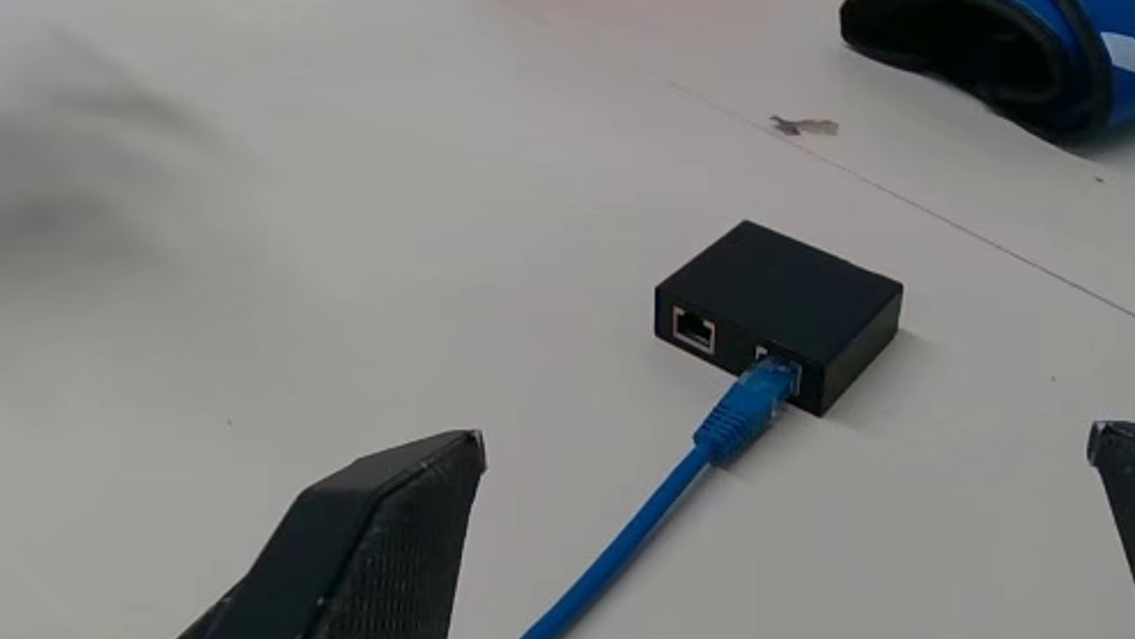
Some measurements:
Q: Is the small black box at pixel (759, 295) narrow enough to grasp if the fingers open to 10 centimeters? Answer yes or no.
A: Yes
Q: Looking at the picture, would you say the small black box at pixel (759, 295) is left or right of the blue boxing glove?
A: left
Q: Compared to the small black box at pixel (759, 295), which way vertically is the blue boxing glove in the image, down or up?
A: up
